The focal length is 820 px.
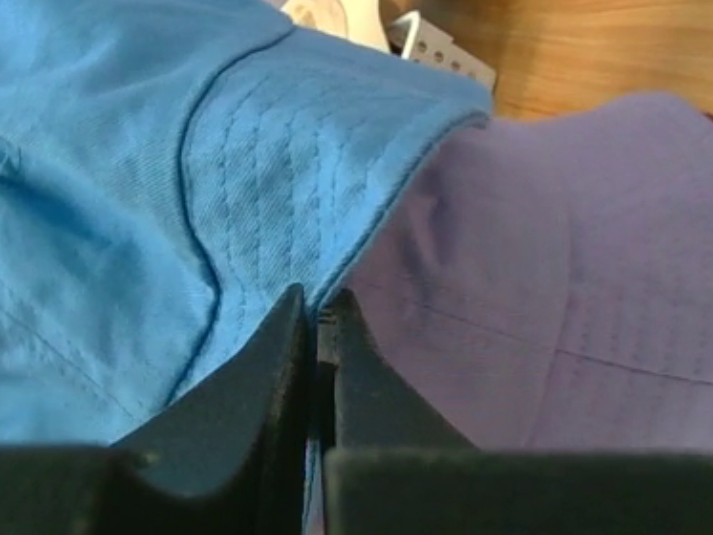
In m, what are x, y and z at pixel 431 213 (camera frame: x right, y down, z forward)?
(0.019, -0.014, 0.212)

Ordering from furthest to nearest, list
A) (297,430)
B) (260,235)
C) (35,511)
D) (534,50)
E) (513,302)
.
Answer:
(534,50) → (513,302) → (260,235) → (297,430) → (35,511)

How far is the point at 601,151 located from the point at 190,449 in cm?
20.9

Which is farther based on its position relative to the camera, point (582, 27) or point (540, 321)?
point (582, 27)

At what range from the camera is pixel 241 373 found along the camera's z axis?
0.10 meters

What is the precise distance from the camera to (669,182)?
0.24 meters

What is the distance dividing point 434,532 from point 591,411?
7.27 inches

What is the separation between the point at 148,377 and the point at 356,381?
0.10 metres

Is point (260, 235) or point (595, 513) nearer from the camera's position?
point (595, 513)

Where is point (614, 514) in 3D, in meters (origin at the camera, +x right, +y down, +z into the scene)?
(0.010, 0.010, 0.033)

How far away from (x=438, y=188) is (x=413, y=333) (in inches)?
1.64

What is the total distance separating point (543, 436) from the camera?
20.6cm

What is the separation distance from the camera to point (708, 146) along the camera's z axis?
0.24 m

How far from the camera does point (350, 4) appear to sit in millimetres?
661

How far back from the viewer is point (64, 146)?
0.19m

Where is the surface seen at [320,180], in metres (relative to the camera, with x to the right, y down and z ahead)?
(-0.007, -0.017, 0.160)

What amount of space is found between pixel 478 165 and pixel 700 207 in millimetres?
62

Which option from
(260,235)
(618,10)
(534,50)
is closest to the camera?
(260,235)

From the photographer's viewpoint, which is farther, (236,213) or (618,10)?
(618,10)

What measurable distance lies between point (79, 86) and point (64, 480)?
6.79 inches

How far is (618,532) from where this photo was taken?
0.108 ft

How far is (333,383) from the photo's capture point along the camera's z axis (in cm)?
10.1

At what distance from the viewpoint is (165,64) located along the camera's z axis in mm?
190
